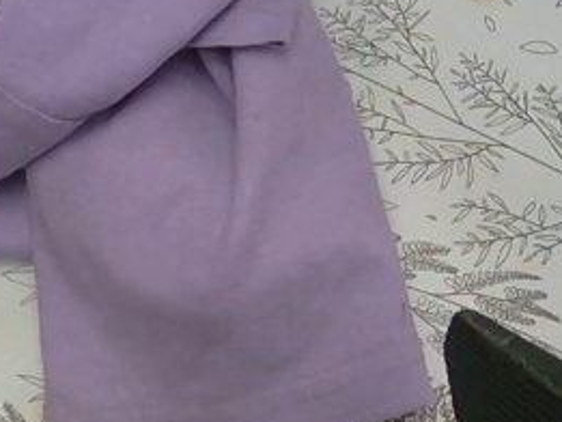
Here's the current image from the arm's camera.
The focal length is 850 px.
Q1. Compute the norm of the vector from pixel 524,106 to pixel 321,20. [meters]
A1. 0.074

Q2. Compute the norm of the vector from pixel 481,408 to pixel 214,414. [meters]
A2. 0.132

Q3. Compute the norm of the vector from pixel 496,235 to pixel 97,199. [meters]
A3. 0.125

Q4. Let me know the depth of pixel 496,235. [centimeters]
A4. 27.4

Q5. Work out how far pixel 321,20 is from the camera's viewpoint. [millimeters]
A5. 300

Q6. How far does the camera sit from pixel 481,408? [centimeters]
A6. 13.3

